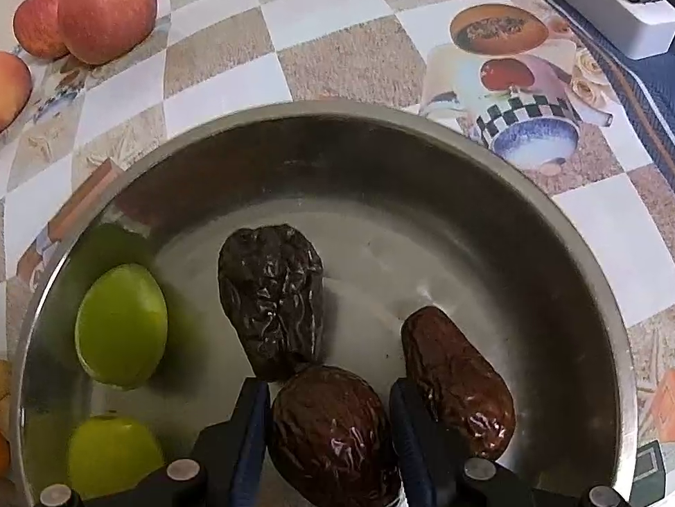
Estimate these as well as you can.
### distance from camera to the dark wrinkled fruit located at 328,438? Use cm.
10 centimeters

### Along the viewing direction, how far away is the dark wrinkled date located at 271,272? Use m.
0.14 meters

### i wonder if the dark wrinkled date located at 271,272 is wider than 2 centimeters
yes

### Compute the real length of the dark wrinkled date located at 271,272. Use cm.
5 centimeters

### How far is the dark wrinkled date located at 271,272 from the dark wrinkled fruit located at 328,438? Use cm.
6 centimeters

